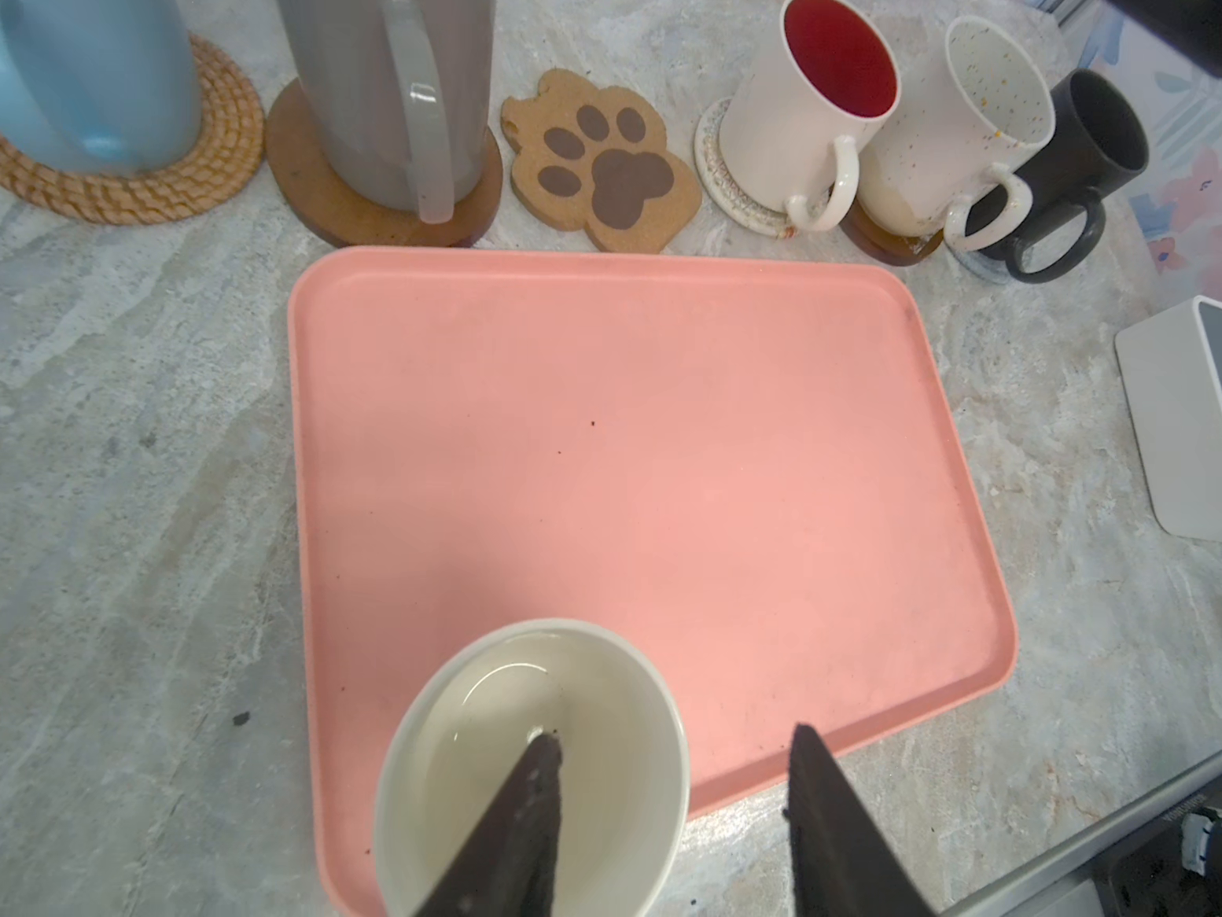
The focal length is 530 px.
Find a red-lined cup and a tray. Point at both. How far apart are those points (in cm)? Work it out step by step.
Red-lined cup: pixel (804, 113), depth ≈ 29.4 cm
Tray: pixel (616, 430), depth ≈ 28.6 cm
Offset across the image ≈ 19.5 cm
Depth offset = 29.4 − 28.6 = 0.8 cm
Straight-line distance = √(offset across the image² + depth offset²) = √(19.5² + 0.8²) = 19.5 cm
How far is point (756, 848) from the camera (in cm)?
25.9
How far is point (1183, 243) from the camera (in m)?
0.573
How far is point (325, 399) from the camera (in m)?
0.239
